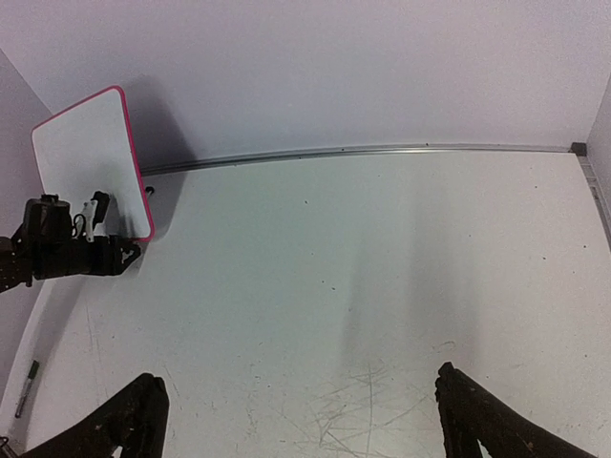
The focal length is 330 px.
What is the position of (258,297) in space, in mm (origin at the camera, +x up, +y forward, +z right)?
(-94, 449, -57)

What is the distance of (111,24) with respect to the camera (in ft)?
1.412

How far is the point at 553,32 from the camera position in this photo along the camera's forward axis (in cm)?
30.4

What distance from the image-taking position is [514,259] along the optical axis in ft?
1.195

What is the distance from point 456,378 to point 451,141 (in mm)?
525

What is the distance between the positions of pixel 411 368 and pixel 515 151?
0.399 m

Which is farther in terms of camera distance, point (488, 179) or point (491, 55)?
point (488, 179)

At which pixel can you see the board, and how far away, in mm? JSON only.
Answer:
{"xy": [86, 157], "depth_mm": 520}

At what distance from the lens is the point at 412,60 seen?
416 millimetres

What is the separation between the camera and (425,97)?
0.463 meters

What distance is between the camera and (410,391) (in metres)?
0.322

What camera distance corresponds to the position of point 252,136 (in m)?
0.616

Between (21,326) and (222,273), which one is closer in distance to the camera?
(222,273)

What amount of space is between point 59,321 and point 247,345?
455 mm

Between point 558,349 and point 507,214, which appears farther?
point 507,214

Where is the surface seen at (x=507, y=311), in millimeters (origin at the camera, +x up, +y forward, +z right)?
(-98, 333, 250)

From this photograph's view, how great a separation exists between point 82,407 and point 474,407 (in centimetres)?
59.6

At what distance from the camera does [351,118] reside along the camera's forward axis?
20.99 inches
